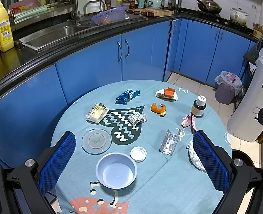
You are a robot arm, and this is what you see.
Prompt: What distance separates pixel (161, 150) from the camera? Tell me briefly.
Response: From the lens, pixel (161, 150) is about 36.2 centimeters away.

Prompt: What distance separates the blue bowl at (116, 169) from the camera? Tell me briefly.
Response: From the lens, the blue bowl at (116, 169) is about 31.2 centimeters away.

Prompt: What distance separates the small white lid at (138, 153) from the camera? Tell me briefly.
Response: From the lens, the small white lid at (138, 153) is about 35.7 centimeters away.

